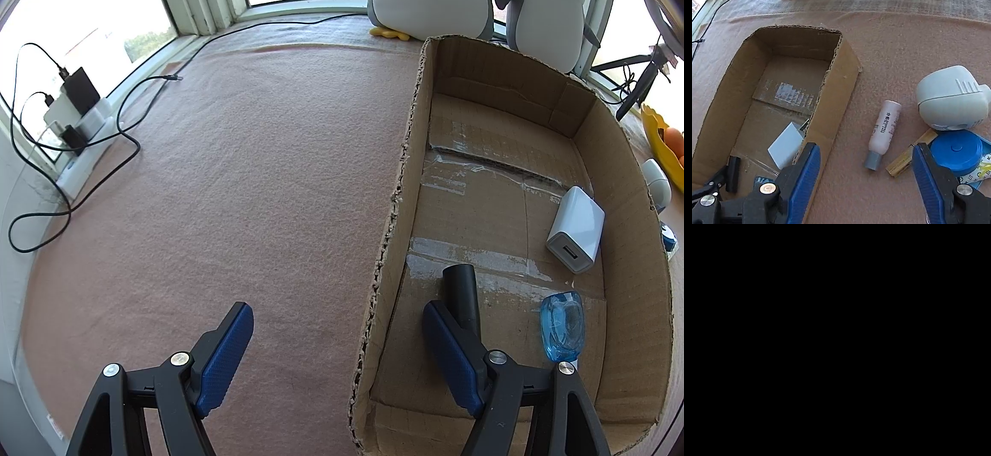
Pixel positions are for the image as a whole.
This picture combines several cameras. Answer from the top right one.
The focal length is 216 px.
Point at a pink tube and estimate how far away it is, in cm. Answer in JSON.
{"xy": [885, 133], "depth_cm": 20.8}
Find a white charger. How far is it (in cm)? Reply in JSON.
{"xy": [785, 146], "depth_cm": 22.0}
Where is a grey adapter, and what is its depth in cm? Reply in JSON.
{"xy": [955, 99], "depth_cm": 16.8}
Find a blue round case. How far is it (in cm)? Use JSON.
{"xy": [957, 152], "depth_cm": 17.5}
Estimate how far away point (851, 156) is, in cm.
22.5
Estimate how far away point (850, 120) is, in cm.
24.4
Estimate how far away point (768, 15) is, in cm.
39.2
